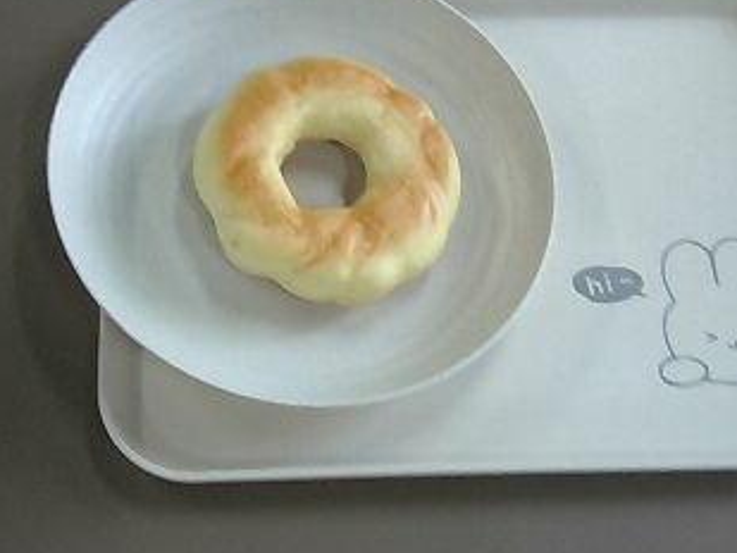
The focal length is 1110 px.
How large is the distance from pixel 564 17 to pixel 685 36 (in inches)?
2.14

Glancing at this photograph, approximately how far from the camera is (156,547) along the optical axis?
0.40 metres

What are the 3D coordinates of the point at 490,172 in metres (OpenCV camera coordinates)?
(0.050, -0.043, 0.464)

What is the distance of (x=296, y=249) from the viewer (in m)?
0.42

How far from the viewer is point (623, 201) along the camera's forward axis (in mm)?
475

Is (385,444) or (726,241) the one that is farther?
(726,241)

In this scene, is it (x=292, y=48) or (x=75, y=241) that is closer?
(x=75, y=241)

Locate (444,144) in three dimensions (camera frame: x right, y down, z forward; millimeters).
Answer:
(30, -53, 450)

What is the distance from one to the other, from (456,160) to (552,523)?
147 mm

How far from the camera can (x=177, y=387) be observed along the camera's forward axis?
0.42 metres

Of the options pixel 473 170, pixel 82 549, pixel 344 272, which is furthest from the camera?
pixel 473 170

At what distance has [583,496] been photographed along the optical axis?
42.0 centimetres

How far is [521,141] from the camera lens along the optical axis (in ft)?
1.51

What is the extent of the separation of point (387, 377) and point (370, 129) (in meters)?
0.10

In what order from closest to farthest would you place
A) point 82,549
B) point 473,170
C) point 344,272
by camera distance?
1. point 82,549
2. point 344,272
3. point 473,170

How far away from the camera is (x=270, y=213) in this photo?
41.8 cm

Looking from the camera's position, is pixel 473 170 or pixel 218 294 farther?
pixel 473 170

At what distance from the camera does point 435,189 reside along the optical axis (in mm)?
440

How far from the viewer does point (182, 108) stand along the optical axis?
0.46 m

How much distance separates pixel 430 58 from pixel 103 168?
14.8 centimetres

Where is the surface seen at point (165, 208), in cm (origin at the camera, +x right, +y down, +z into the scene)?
(-8.2, -2.8, 44.4)

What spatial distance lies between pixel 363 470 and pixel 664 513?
0.11 metres

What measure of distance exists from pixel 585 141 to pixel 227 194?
6.38 inches
